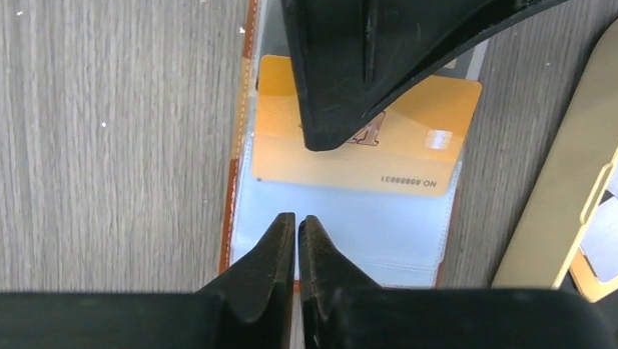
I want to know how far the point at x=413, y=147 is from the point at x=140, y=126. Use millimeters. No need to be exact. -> 115 millimetres
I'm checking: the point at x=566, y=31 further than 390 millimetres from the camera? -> nope
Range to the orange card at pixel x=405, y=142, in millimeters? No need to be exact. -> 178 millimetres
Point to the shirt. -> I can't spot any shirt.
